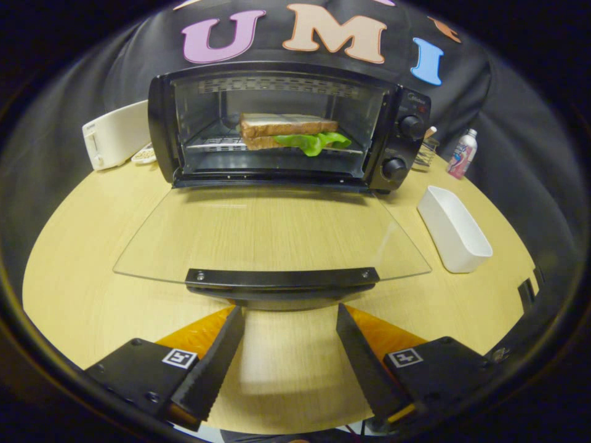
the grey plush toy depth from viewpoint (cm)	no grey plush toy in view
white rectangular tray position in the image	column 454, row 228
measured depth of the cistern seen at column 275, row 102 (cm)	no cistern in view
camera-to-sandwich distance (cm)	21.2
